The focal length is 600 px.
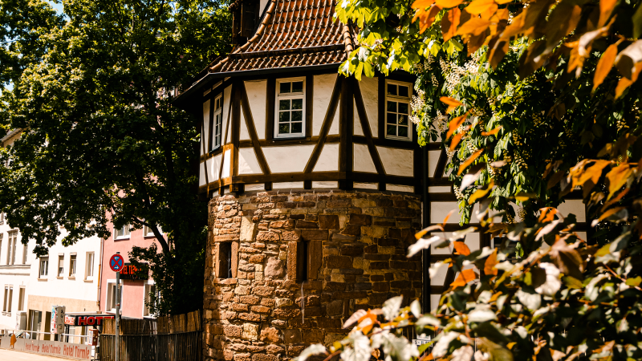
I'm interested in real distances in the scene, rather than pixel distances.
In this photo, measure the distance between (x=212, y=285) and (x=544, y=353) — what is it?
1071cm

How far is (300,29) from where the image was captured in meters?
12.2

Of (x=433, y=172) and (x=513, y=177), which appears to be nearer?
(x=513, y=177)

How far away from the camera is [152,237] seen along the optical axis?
2170 centimetres

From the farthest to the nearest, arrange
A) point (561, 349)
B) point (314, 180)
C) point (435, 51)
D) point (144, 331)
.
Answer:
point (144, 331)
point (314, 180)
point (435, 51)
point (561, 349)

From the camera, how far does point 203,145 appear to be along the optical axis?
1337cm

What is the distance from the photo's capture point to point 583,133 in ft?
9.25

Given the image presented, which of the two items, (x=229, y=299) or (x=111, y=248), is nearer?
(x=229, y=299)

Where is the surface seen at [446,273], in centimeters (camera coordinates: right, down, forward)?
(223, 166, 1066)

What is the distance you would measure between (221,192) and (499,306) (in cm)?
1050

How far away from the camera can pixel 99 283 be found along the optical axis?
25.5 metres

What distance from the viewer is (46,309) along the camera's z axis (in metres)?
30.2

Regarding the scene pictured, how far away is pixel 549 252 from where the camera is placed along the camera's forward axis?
175cm

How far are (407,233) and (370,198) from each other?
3.33ft

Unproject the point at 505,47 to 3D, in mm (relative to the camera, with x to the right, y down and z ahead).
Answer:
(594, -428, 1935)

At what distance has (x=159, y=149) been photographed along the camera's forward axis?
15.4 meters

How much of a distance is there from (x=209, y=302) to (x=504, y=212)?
10.7 m

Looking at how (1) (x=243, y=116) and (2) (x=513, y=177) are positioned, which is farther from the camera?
(1) (x=243, y=116)

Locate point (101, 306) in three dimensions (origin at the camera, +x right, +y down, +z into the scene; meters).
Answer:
(-9.16, 5.24, 25.05)

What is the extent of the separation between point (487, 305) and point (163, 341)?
1274cm

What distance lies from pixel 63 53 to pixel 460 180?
11.3m

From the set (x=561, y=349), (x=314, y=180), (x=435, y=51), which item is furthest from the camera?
(x=314, y=180)

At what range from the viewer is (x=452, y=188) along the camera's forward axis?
11047mm
